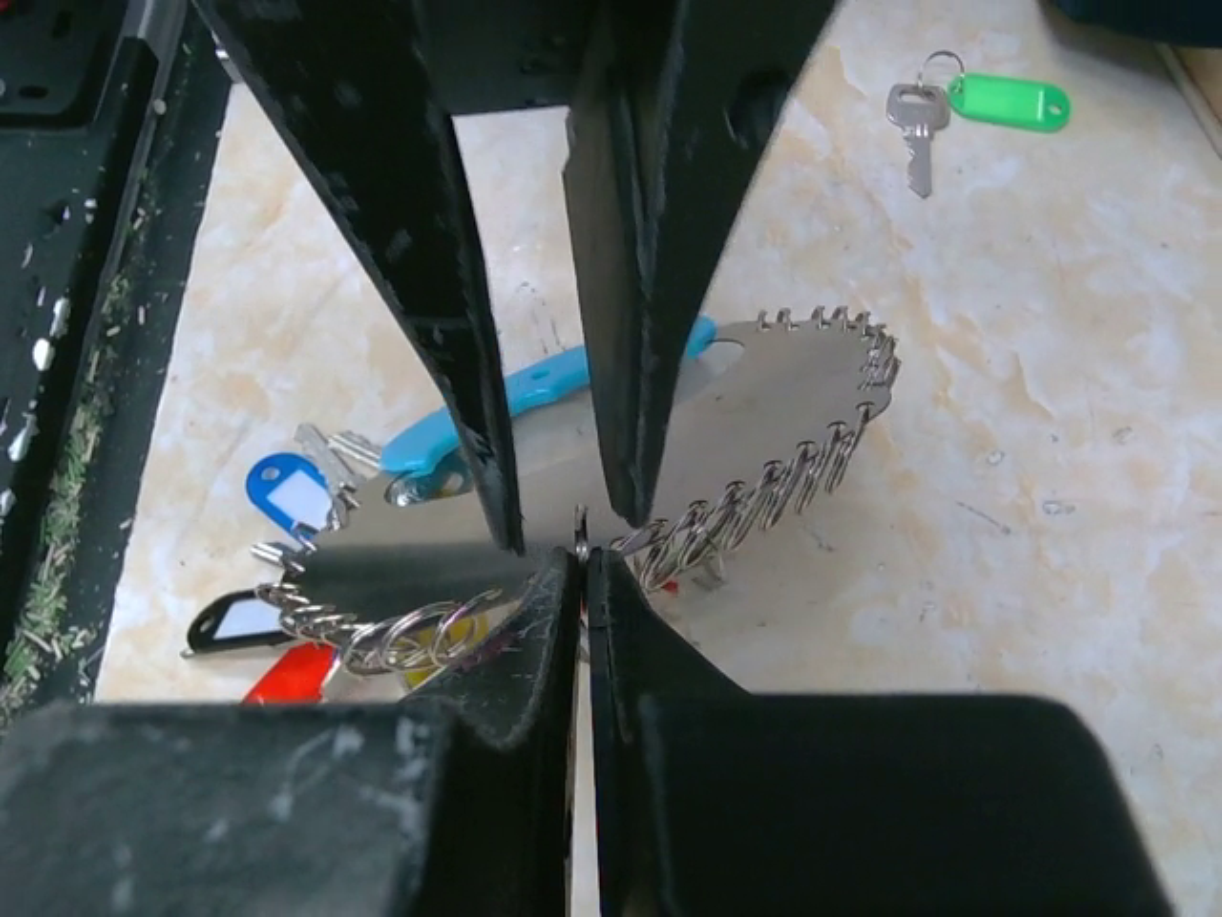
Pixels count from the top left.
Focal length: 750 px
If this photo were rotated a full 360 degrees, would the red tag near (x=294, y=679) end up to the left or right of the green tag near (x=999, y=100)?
left
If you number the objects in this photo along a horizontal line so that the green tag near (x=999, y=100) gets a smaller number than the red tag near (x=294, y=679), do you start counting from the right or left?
right
